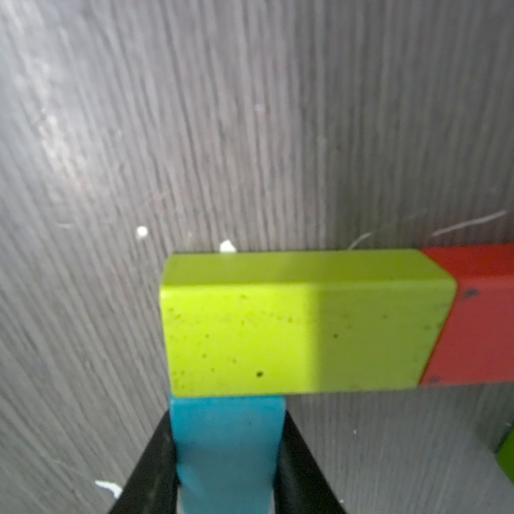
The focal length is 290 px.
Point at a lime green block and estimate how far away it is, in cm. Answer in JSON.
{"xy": [283, 322], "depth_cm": 5.8}
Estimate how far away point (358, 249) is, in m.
0.069
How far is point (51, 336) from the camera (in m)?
0.078
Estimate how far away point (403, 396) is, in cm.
9.3
